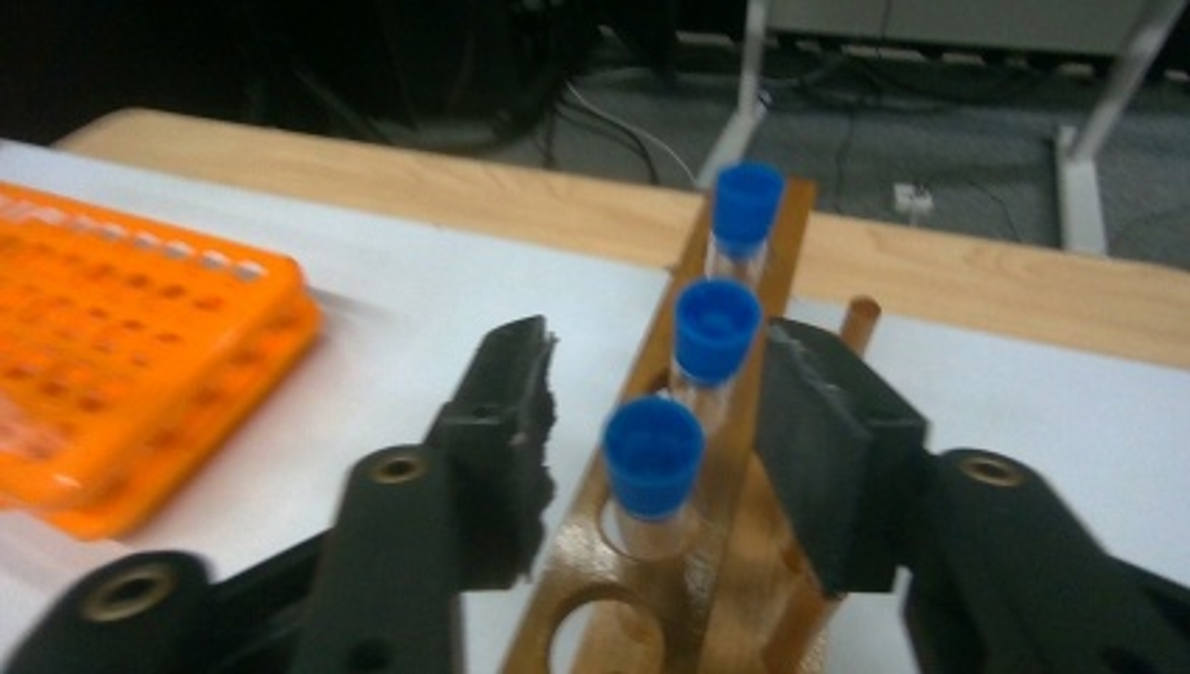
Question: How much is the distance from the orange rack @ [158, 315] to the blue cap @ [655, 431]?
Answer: 9.3 inches

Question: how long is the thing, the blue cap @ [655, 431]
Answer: 0.8 inches

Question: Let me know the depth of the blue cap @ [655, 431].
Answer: 3.9 inches

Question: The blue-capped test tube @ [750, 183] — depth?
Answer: 5.7 inches

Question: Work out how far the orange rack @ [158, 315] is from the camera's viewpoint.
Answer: 9.6 inches

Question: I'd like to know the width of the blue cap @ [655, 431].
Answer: 0.6 inches

